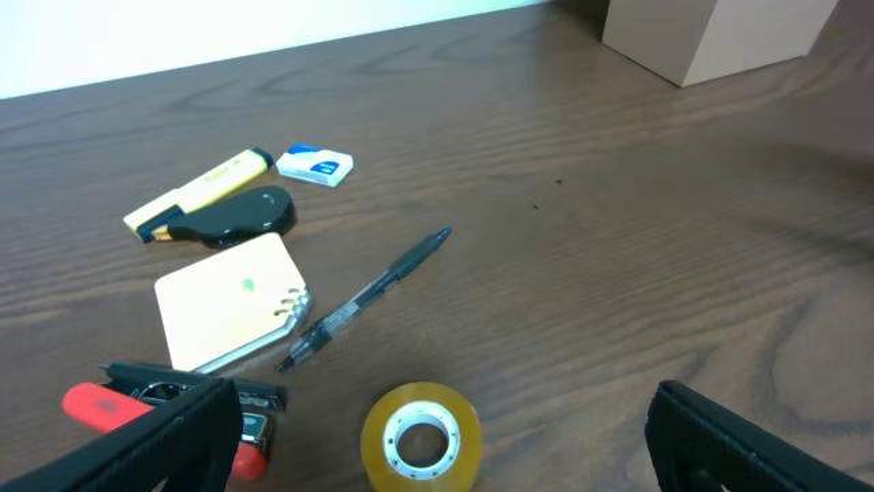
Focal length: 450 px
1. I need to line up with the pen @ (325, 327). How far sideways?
left: 0.067 meters
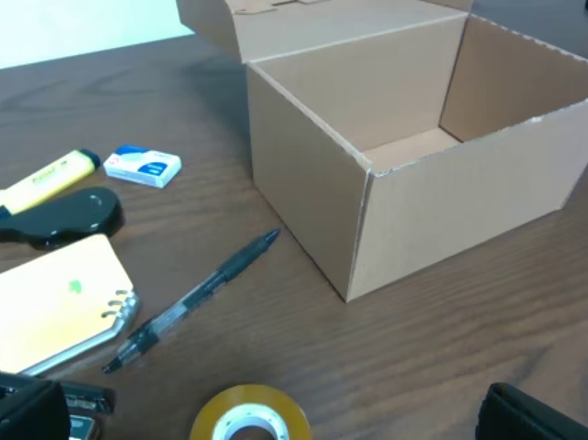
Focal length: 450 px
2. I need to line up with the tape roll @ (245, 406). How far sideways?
left: 0.011 meters
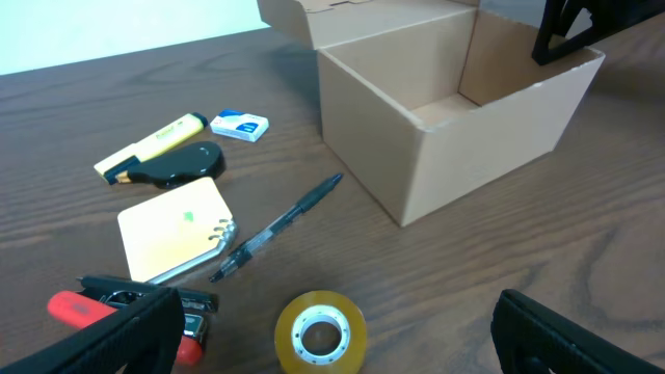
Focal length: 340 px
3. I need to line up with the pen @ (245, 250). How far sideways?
left: 0.068 meters
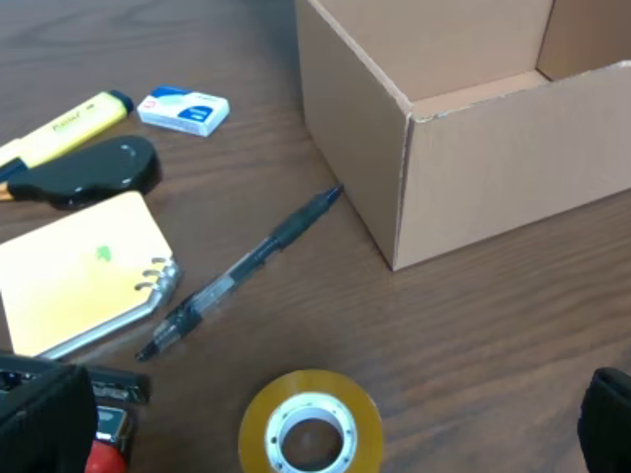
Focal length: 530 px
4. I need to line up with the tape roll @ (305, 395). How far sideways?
left: 0.011 meters
